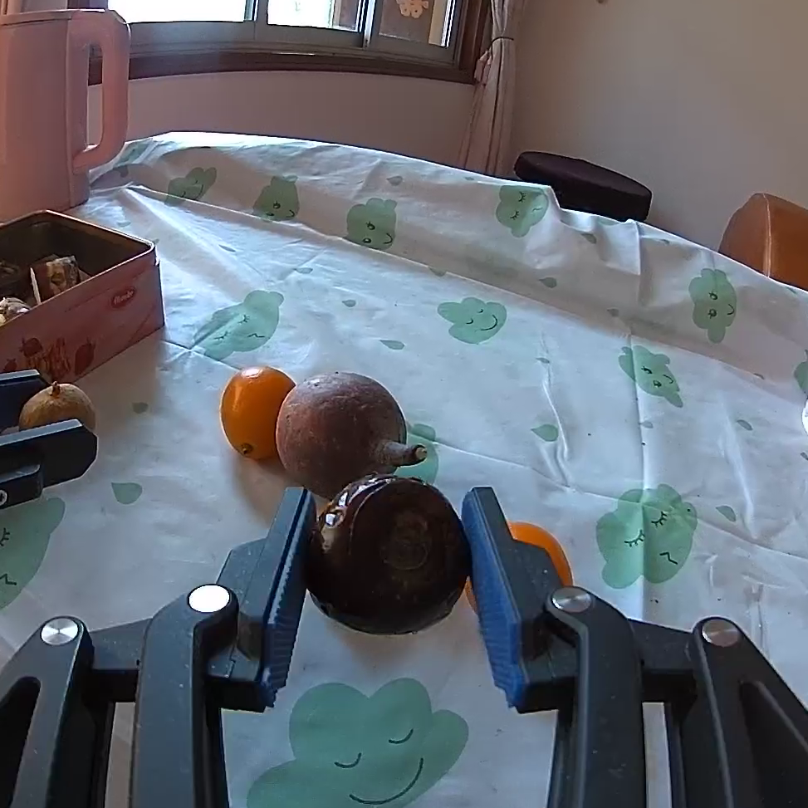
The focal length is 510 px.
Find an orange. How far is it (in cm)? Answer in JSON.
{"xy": [256, 391], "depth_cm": 19.9}
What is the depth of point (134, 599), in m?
0.143
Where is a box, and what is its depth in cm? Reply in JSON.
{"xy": [95, 320], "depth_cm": 23.0}
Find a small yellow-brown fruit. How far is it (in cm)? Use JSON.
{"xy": [62, 402], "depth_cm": 13.4}
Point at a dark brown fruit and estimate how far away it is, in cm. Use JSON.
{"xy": [339, 425], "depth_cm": 17.3}
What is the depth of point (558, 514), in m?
0.198
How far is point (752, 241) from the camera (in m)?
1.131
